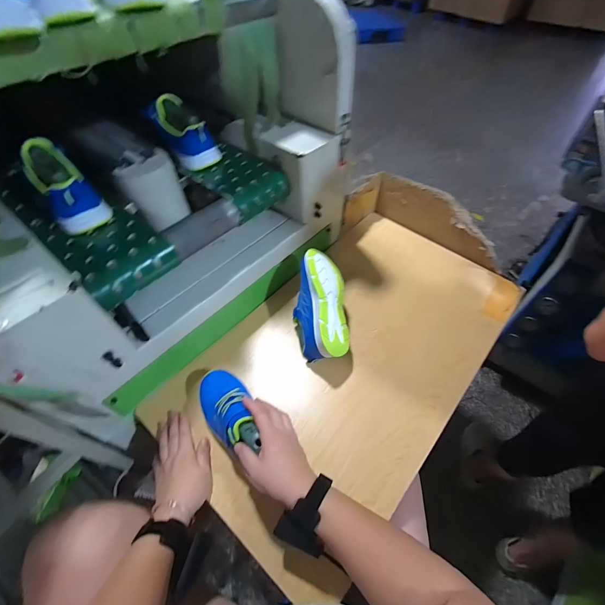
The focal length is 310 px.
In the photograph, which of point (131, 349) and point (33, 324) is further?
point (131, 349)

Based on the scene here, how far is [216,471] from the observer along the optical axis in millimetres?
535

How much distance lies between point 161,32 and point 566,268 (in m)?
1.167

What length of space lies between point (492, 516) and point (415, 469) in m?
0.850

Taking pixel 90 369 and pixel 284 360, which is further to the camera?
pixel 284 360

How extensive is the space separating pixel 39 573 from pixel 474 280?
97.3 centimetres

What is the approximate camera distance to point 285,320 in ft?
2.382

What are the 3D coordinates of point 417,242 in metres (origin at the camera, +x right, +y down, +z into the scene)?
(0.328, -0.171, 0.864)

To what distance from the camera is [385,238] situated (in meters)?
0.881

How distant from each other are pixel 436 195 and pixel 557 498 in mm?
1209

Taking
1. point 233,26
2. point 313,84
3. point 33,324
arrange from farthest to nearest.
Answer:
1. point 313,84
2. point 233,26
3. point 33,324

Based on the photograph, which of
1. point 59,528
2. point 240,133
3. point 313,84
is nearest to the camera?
point 59,528

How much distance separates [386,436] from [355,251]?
0.483 m

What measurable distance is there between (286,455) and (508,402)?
1.312 metres

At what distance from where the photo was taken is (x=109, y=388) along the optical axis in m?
0.535

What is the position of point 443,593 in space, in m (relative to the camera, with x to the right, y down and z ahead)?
(0.153, 0.316, 0.321)

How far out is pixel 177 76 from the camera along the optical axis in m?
0.675

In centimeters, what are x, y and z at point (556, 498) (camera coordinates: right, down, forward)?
(94.9, 73.2, 108.4)

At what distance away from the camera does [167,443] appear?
1.821 feet

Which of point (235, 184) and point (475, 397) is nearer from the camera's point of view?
point (235, 184)

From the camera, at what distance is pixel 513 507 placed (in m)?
1.031

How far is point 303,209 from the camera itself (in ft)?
2.326

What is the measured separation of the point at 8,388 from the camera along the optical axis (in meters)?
0.401
